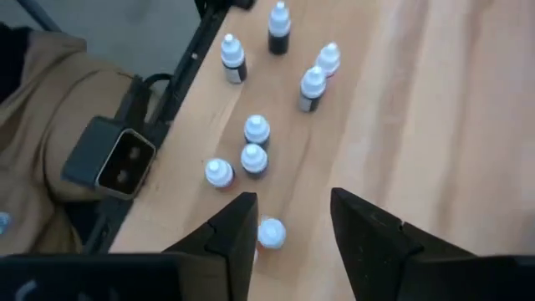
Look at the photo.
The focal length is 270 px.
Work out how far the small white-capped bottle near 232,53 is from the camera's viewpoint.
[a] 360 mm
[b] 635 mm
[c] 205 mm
c
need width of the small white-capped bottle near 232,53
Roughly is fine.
17 mm.
